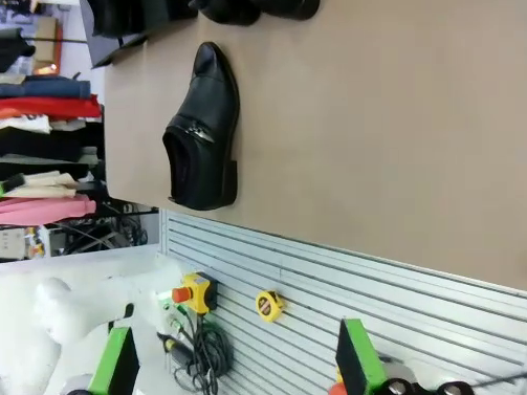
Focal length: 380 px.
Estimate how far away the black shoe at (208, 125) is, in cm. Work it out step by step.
True size ≈ 10.2 cm
Opposite edges: (169, 124), (235, 127)
Apparent size = √((235 − 169)² + (127 − 124)²) = 66 px
Depth = focal length × true size / apparent size = 380 × 10.2 / 66 = 58.7 cm
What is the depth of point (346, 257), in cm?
60.6
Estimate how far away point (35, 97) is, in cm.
162.5
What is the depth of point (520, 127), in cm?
26.2
